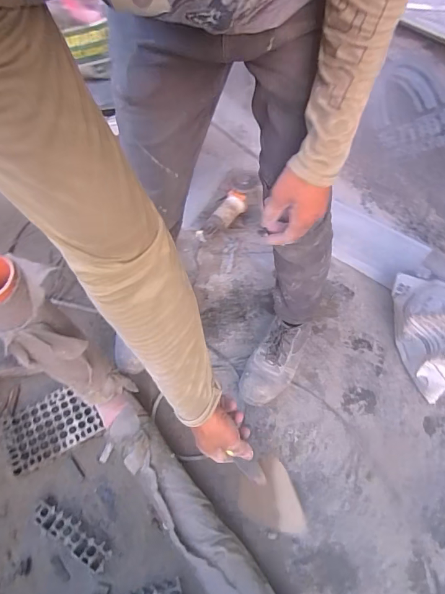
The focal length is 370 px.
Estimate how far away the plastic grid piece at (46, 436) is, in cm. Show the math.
Endpoints: (8, 462), (98, 413)
Actual size ≈ 24.2 cm
Size in pixels = sqrt((98 - 8)^2 + (462 - 413)^2) = 102 px
Distance from the camera = focal length * actual size / size in pixels = 370 * 24.2 / 102 = 87.8 cm
